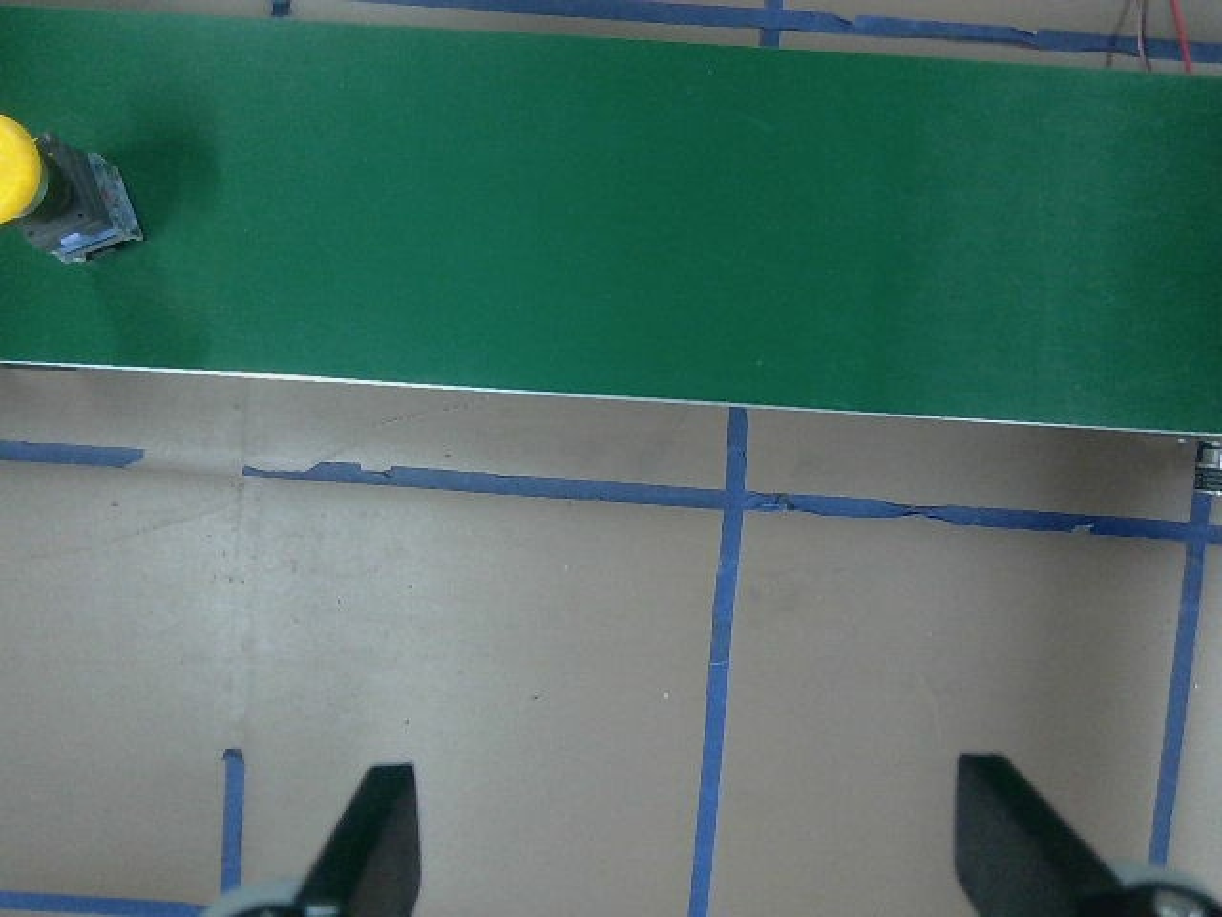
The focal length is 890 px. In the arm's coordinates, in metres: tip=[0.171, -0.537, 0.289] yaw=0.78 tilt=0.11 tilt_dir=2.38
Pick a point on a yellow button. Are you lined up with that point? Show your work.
Yellow button: pixel (20, 153)
Where the gripper would land: (643, 573)
Gap right in the image ≈ -0.215 m
Gap up in the image ≈ 0.168 m
Image right, in the arm's axes = (cos(yaw), sin(yaw)) = (cos(0.78), sin(0.78)) = (0.711, 0.703)
Image up, in the arm's axes = (-sin(yaw), cos(yaw)) = (-0.703, 0.711)
Move = gap right * image right + gap up * image up = -0.215 * (0.711, 0.703) + 0.168 * (-0.703, 0.711) = (-0.271, -0.032) m
Target = tip + move = (0.171, -0.537) + (-0.271, -0.032) = (-0.100, -0.569) m
Distance to move = sqrt((-0.271)^2 + (-0.032)^2) = 0.273 m
Lined up (within 0.02 m)? 0.273 >= 0.02, so no
